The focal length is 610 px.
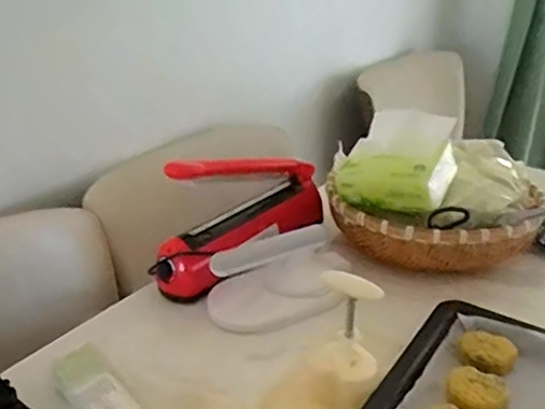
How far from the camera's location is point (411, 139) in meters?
0.80

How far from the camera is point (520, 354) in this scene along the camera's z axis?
0.70m

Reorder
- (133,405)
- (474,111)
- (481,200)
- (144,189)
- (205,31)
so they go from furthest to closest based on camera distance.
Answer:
(474,111)
(205,31)
(144,189)
(481,200)
(133,405)

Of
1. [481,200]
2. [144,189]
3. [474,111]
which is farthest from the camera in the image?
[474,111]

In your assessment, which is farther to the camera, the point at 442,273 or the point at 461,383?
the point at 442,273

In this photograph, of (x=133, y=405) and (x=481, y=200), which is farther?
(x=481, y=200)

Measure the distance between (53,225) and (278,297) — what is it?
329 millimetres

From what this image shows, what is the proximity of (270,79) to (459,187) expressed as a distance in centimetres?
89.2

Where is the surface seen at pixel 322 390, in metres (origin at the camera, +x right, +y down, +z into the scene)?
(0.051, 0.192, 0.633)

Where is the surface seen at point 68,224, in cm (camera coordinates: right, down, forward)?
(-28.7, 2.8, 84.0)

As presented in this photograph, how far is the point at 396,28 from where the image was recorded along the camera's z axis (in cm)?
177.4

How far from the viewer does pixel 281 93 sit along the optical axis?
5.519ft

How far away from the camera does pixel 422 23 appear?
5.961 ft

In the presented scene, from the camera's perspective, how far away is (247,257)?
773 millimetres

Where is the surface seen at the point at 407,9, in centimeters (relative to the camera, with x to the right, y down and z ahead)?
(37.6, -54.7, 174.2)

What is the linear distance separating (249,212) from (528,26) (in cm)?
118.5

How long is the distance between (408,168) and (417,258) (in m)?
0.12

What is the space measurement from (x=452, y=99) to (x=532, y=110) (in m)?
0.27

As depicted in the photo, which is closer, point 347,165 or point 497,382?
point 497,382

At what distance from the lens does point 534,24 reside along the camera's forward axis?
1.68m

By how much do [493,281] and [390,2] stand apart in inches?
41.78

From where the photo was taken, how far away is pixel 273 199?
0.92 metres

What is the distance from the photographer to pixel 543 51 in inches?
67.07
